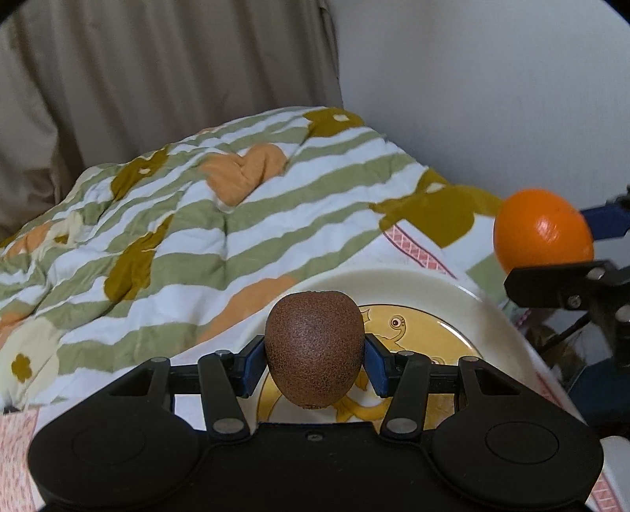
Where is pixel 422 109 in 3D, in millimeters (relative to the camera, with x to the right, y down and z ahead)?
(314, -484, 720)

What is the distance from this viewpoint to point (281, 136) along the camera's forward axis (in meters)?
0.75

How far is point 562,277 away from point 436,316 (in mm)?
125

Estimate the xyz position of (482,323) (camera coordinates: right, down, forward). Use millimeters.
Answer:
(116, 34, 178)

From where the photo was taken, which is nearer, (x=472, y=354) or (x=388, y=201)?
(x=472, y=354)

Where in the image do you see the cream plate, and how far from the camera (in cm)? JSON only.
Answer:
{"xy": [410, 282], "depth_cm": 20.2}

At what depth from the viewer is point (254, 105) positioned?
1078 millimetres

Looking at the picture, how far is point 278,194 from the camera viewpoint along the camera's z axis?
63.5 cm

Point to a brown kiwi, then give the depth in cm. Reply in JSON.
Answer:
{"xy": [314, 347], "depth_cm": 12.7}

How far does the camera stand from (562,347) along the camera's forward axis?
0.53 m

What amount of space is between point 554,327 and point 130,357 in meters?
0.96

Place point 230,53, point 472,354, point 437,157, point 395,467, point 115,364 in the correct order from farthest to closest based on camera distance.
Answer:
point 230,53
point 437,157
point 115,364
point 472,354
point 395,467

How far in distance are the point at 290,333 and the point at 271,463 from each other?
0.08 metres

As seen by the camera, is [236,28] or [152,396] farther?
[236,28]

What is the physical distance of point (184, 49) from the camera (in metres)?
0.75

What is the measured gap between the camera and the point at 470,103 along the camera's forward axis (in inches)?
22.12

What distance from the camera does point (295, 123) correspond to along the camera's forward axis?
2.625 feet

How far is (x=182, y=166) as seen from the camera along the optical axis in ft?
2.46

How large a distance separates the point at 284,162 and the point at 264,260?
0.31 m
